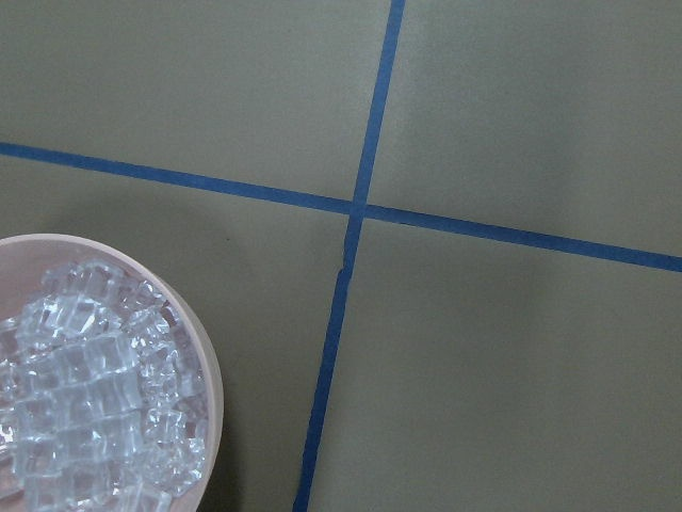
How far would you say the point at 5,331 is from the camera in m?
0.32

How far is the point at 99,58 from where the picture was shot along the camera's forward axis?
1.267ft

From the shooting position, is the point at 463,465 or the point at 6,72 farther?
the point at 6,72

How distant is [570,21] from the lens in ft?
1.18

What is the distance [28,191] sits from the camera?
0.38 metres

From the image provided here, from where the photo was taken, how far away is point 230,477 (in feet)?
1.13

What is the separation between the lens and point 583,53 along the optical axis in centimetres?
35.5

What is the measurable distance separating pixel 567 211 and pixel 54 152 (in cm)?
38.6

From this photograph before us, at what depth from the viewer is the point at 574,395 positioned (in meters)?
0.33

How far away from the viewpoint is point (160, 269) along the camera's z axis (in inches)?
14.44

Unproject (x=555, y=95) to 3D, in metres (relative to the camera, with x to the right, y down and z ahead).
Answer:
(0.153, -0.114, 0.354)

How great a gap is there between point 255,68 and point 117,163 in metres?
0.13

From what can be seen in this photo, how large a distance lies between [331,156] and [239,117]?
7.7 centimetres

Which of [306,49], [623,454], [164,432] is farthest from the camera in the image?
[306,49]

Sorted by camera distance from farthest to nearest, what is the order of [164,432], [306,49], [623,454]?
[306,49] > [623,454] > [164,432]

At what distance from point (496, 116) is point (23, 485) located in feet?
1.31

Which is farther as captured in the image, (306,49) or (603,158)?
(306,49)

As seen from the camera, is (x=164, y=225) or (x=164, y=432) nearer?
(x=164, y=432)

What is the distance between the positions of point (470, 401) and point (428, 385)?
3.0 cm

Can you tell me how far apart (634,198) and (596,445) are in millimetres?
170

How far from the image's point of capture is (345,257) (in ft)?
1.16

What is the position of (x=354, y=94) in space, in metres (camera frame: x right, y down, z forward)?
(0.009, -0.119, 0.366)

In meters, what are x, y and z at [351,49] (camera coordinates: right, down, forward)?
(0.007, -0.154, 0.370)
